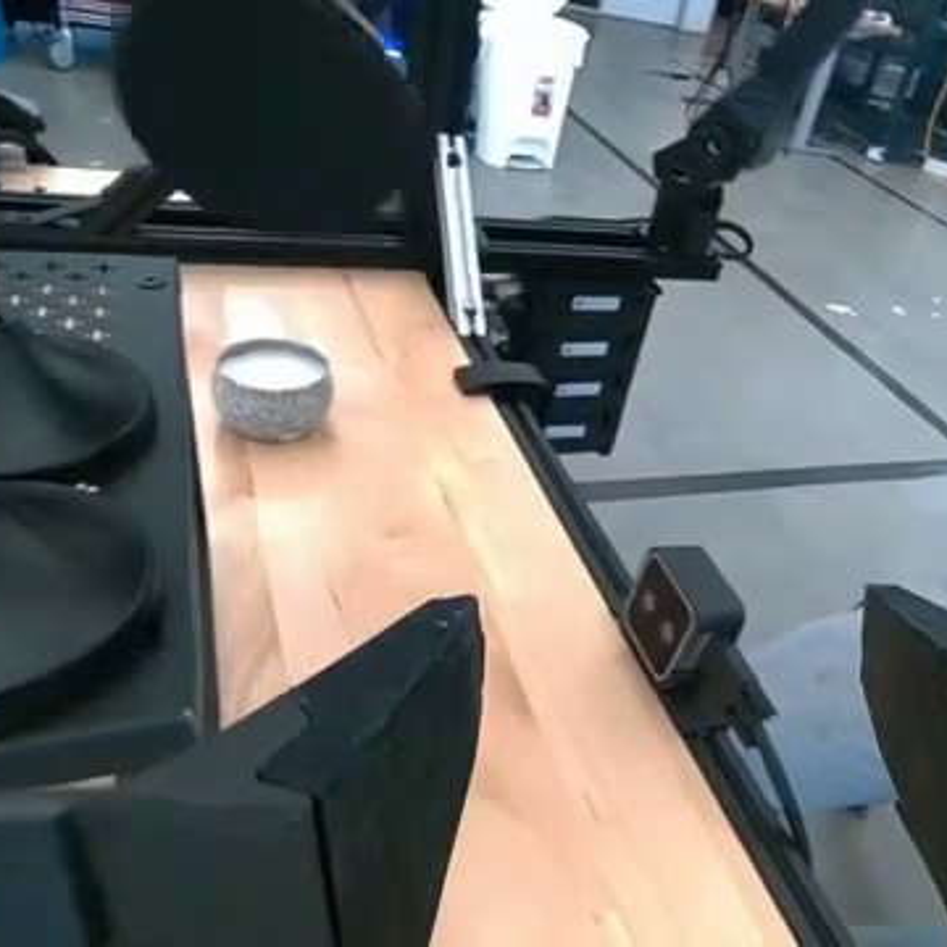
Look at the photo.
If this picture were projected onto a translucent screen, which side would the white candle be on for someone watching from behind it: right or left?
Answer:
right
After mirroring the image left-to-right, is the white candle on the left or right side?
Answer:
right
